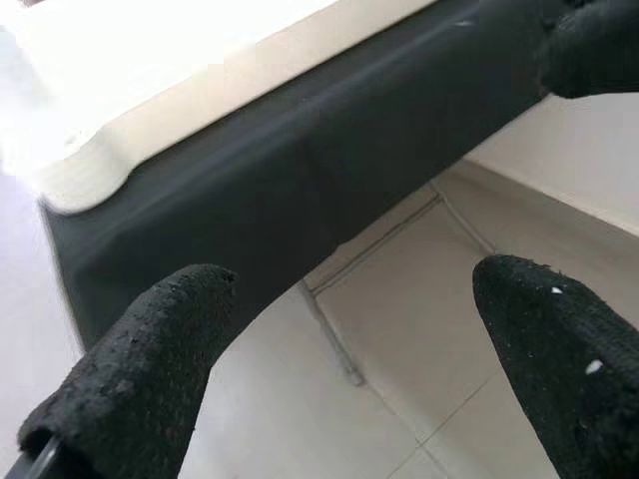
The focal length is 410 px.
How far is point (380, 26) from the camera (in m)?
0.321
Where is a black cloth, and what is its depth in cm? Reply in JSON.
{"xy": [258, 195], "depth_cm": 26.0}
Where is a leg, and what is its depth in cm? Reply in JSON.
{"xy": [351, 371], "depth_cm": 85.9}
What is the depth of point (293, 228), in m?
0.286
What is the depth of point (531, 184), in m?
1.080
